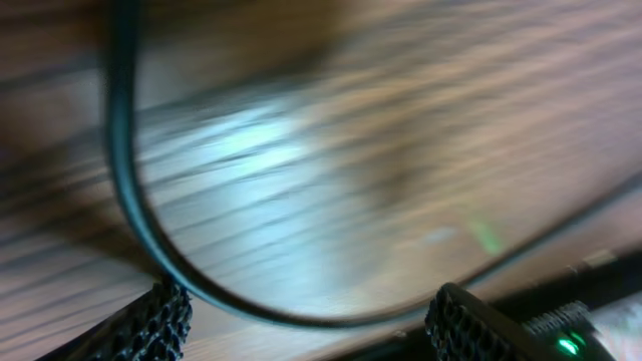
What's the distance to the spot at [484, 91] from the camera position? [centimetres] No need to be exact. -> Somewhere near 8 centimetres.
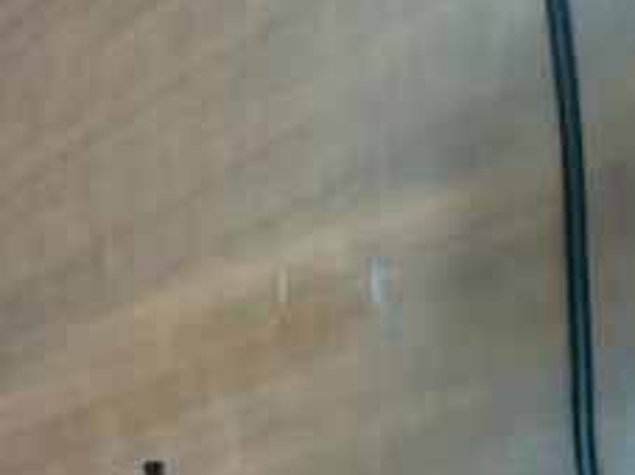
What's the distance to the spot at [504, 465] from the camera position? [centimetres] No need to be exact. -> Somewhere near 21 centimetres.
